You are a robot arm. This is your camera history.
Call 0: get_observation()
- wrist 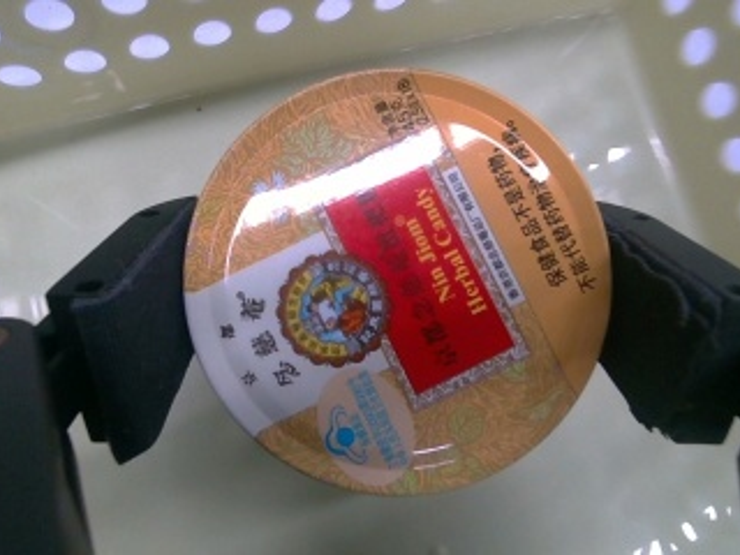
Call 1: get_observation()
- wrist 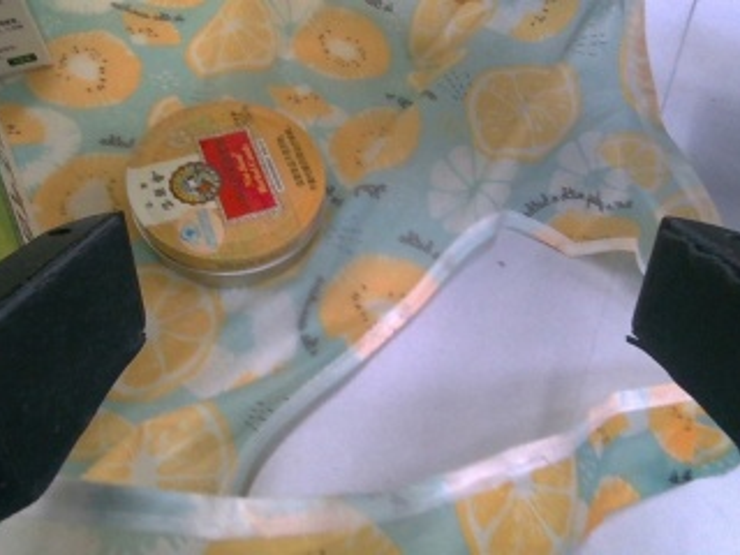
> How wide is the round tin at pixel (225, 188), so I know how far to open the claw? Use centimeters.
Approx. 6.7 cm
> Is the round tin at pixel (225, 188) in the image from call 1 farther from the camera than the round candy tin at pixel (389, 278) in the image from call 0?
Yep
